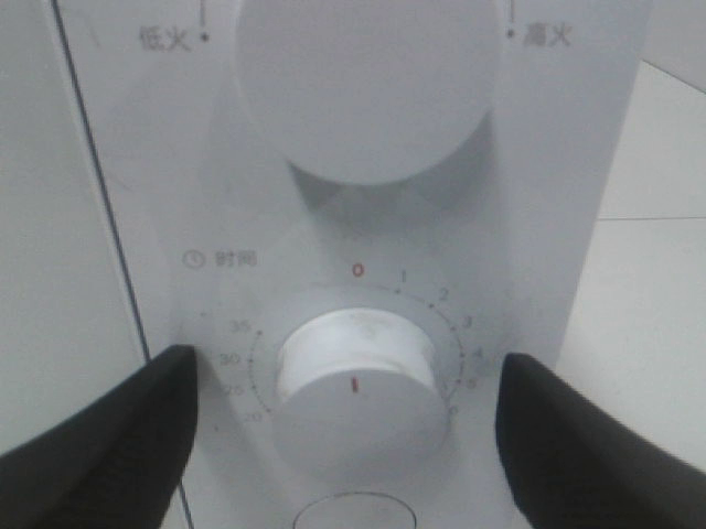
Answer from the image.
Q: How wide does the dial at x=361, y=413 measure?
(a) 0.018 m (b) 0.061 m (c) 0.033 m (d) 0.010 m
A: c
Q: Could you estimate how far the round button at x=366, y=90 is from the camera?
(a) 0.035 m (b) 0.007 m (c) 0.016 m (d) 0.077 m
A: d
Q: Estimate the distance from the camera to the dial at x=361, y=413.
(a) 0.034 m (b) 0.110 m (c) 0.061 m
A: b
